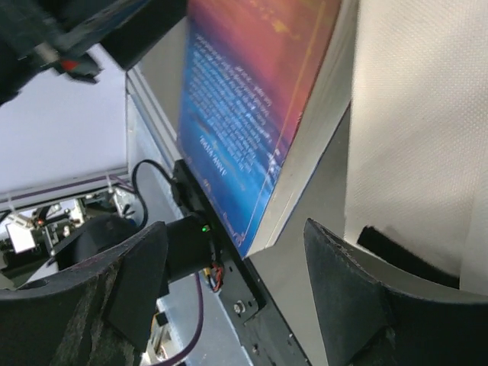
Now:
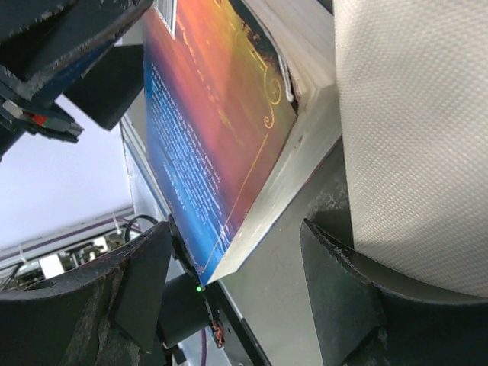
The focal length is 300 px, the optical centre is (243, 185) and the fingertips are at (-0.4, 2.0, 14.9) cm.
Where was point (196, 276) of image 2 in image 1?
[203, 218]
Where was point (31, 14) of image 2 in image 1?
out of view
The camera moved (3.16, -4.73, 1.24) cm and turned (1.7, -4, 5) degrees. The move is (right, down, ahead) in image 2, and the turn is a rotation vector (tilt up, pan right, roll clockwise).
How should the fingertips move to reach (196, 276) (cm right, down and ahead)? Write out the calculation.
In image 1: (203, 218)
Lens distortion: small
With the camera's turn undone = (203, 218) rotated by (-1.7, 4, -5) degrees = (227, 229)
Parallax in y = 229 - 276 = -47 px
Pixels from centre = 229 - 185 = 44 px
Depth = (focal length * move down - pixels from centre * move ahead) / parallax = (300 * (-4.73) - 44 * 1.24) / (-47) = (-1419 - 54.56) / (-47) = -1473.56 / (-47) = 31.4 cm
Right of the camera = (x - centre x) * depth / focal length = (196 - 243) * 31.4 / 300 = -4.9 cm
Down from the camera = (y - centre y) * depth / focal length = (276 - 185) * 31.4 / 300 = 9.5 cm
Offset = (right, down, depth) - fingertips = (-4.9, 9.5, 31.4) - (-0.4, 2.0, 14.9) = (-4.5, 7.5, 16.5) cm
Between the fingers? no
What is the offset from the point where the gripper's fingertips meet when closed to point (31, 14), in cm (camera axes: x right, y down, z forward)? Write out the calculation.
In image 1: out of view, so can't triangulate
Depth ~ 13.2 cm
Right of the camera ~ -9.5 cm
Down from the camera ~ -7.7 cm
Offset = (right, down, depth) - fingertips = (-9.5, -7.7, 13.2) - (-0.4, 2.0, 14.9) = (-9.1, -9.7, -1.7) cm
Between the fingers? no
